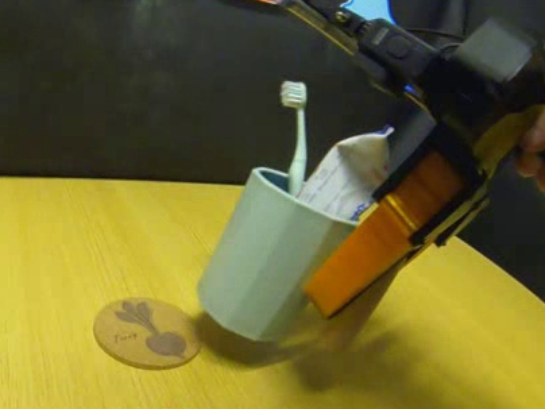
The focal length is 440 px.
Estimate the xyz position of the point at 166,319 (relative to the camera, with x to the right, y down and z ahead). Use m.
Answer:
(-0.080, 0.102, 0.321)

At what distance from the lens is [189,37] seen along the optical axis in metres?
0.554

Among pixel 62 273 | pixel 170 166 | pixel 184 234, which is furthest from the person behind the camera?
pixel 170 166

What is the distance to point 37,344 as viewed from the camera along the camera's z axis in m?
0.244

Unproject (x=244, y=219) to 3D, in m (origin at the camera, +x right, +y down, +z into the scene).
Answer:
(-0.017, 0.010, 0.269)

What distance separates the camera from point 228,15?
57.6cm

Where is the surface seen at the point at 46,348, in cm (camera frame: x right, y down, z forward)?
(-14.6, 11.2, 24.5)

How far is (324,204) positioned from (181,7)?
16.28 inches

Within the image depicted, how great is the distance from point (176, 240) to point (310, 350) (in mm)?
201

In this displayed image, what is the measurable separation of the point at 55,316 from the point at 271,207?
18.4 cm

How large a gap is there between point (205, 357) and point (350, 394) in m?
0.124

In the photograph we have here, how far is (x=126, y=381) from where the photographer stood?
24.8 centimetres

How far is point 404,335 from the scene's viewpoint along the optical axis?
422 mm

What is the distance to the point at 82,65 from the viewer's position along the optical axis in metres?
0.485

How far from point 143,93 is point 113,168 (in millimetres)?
126

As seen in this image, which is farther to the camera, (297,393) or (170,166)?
(170,166)

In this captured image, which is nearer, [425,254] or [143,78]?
[143,78]

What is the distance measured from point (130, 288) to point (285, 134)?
451mm

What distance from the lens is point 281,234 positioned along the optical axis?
25.5 centimetres

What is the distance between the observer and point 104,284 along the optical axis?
341 millimetres

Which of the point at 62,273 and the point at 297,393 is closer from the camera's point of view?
the point at 297,393

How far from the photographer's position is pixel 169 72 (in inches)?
21.99

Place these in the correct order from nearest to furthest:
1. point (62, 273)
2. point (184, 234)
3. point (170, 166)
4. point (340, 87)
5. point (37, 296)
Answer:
point (37, 296)
point (62, 273)
point (184, 234)
point (170, 166)
point (340, 87)
